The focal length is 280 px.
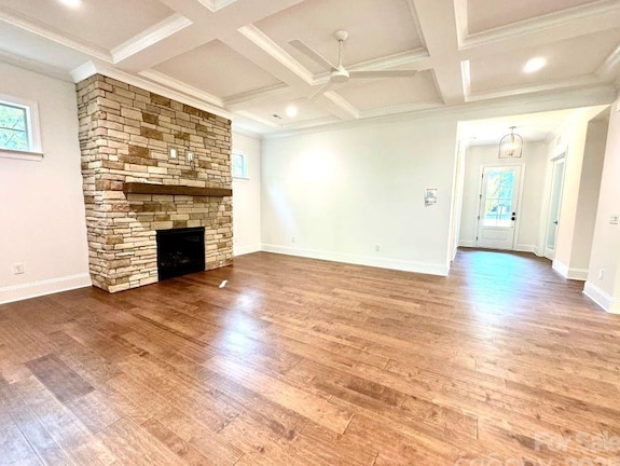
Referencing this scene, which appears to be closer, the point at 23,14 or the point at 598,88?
the point at 23,14

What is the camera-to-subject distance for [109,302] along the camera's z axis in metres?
3.43

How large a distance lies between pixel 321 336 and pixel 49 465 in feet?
6.47

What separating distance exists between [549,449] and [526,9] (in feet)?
10.8

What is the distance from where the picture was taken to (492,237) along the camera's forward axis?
8.11 meters

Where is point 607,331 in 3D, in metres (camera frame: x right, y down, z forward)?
(3.02, 1.01, 2.98)

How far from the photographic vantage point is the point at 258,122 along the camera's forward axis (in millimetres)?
5881

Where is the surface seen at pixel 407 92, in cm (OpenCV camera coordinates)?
(145, -212, 436)

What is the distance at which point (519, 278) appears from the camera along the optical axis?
4.93 metres

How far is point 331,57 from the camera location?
337 centimetres

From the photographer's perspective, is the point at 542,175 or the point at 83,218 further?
the point at 542,175

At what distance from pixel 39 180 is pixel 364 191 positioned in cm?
505

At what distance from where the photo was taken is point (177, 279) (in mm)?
4498

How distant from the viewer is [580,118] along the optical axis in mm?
5168

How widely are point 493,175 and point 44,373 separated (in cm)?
956

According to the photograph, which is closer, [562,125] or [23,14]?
[23,14]

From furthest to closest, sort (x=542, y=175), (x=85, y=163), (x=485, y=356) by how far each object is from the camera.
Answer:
(x=542, y=175) → (x=85, y=163) → (x=485, y=356)

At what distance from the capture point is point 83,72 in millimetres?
3521

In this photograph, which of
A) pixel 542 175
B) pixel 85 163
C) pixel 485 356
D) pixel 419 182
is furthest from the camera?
pixel 542 175

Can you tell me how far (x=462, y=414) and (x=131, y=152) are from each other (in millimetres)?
4589

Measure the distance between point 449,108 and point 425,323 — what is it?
364 cm

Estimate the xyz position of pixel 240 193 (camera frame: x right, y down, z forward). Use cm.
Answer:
(-161, -90, 652)

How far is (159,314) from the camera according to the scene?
312 cm
